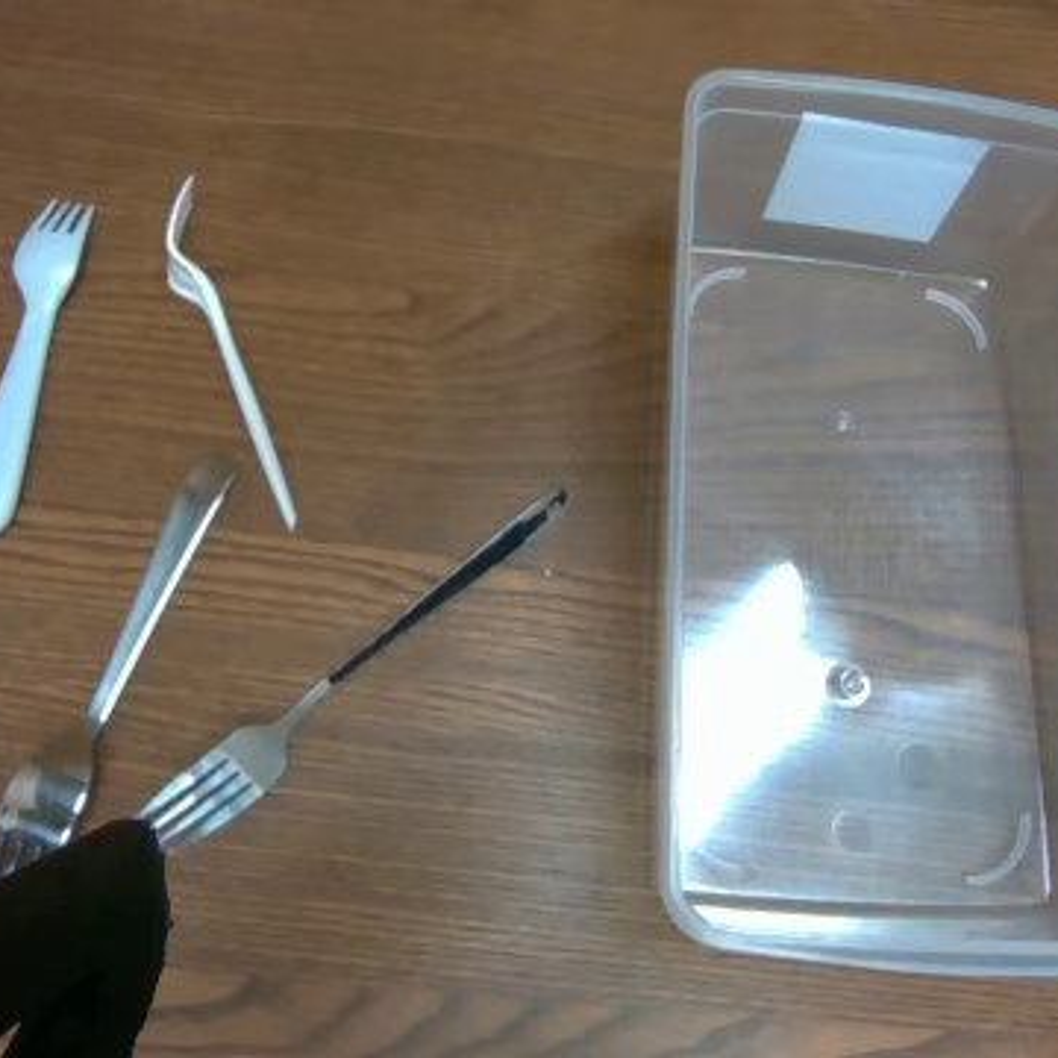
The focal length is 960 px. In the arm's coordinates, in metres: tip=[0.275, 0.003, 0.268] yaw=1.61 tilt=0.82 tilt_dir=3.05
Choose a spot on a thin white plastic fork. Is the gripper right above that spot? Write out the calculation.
Thin white plastic fork: pixel (192, 283)
Where the gripper would land: (526, 880)
Error right in the picture ≈ -0.156 m
Error up in the picture ≈ 0.243 m
Picture right, in the arm's axes = (cos(yaw), sin(yaw)) = (cos(1.61), sin(1.61)) = (-0.039, 0.999)
Picture up, in the arm's axes = (-sin(yaw), cos(yaw)) = (-0.999, -0.039)
Move = error right · picture right + error up · picture up = -0.156 · (-0.039, 0.999) + 0.243 · (-0.999, -0.039) = (-0.237, -0.165) m
Goal = tip + move = (0.275, 0.003) + (-0.237, -0.165) = (0.038, -0.162) m
Length of the move = √((-0.237)² + (-0.165)²) = 0.289 m
Lined up (within 0.02 m)? 0.289 ≥ 0.02, so no
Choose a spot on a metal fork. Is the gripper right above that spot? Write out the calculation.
Metal fork: pixel (48, 794)
Where the gripper would land: (526, 880)
Error right in the picture ≈ -0.171 m
Error up in the picture ≈ 0.027 m
Picture right, in the arm's axes = (cos(yaw), sin(yaw)) = (cos(1.61), sin(1.61)) = (-0.039, 0.999)
Picture up, in the arm's axes = (-sin(yaw), cos(yaw)) = (-0.999, -0.039)
Move = error right · picture right + error up · picture up = -0.171 · (-0.039, 0.999) + 0.027 · (-0.999, -0.039) = (-0.020, -0.172) m
Goal = tip + move = (0.275, 0.003) + (-0.020, -0.172) = (0.255, -0.169) m
Length of the move = √((-0.020)² + (-0.172)²) = 0.173 m
Lined up (within 0.02 m)? 0.173 ≥ 0.02, so no
